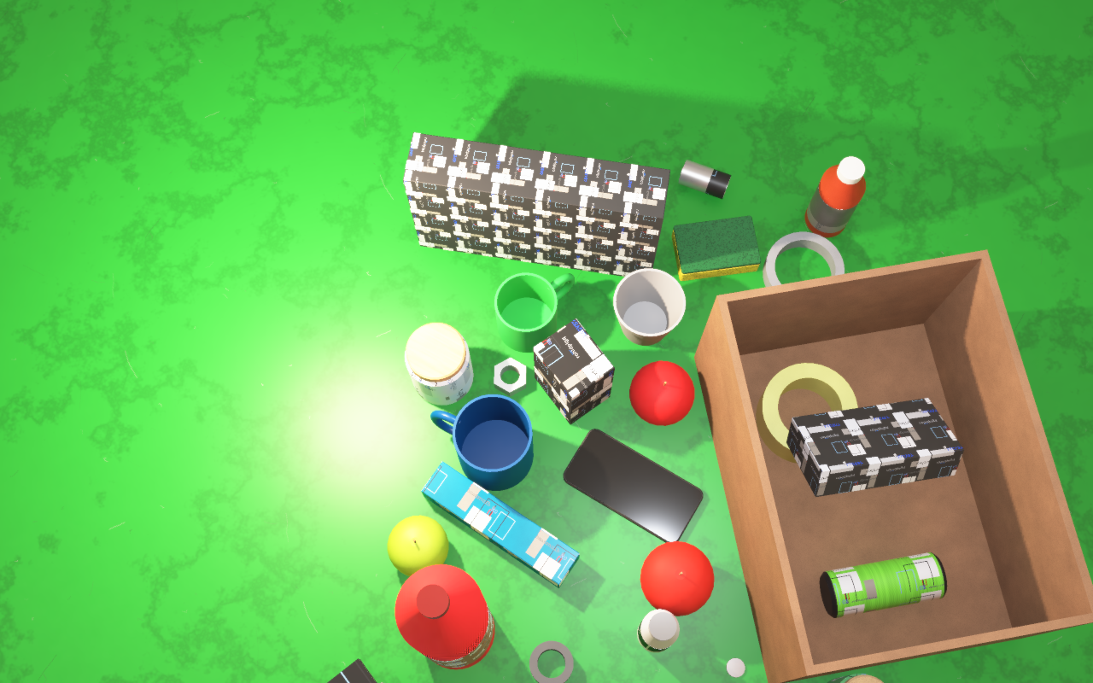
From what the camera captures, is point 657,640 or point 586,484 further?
point 586,484

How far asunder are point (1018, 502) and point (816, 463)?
223mm

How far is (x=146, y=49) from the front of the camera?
65.28 inches

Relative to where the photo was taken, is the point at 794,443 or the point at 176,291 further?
the point at 176,291

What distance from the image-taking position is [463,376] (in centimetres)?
143.1

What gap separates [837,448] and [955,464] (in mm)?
141

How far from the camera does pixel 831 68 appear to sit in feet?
5.399

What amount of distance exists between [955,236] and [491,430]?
64.5cm

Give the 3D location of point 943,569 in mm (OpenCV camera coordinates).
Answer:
(450, 259, 1385)

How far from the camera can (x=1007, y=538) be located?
1383mm

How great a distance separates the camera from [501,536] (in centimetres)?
141.4

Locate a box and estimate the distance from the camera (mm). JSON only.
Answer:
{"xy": [500, 524], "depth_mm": 1418}

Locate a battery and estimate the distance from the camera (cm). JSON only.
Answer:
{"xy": [704, 178], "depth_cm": 156.1}

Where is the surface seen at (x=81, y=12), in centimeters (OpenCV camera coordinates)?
(-63.8, -45.1, 167.7)

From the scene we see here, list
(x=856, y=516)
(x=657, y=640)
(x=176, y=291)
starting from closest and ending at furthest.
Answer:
(x=657, y=640)
(x=856, y=516)
(x=176, y=291)

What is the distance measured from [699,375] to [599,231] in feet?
0.732

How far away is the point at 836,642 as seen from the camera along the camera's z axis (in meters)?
1.408

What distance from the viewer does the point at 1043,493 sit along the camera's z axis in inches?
50.01

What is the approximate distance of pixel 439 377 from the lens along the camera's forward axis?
139.9 cm
